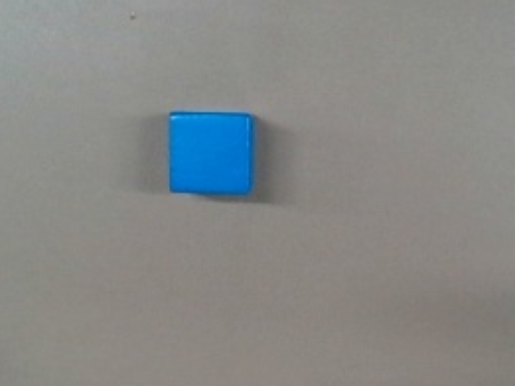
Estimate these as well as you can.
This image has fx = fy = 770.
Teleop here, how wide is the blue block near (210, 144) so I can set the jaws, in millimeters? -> 49 mm
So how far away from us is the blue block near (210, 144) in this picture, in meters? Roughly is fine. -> 0.46 m
